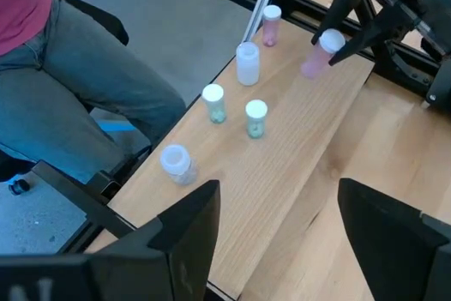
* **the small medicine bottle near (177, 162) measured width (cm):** 3.1
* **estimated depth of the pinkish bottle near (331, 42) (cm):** 28.3
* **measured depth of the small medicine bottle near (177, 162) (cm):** 30.8
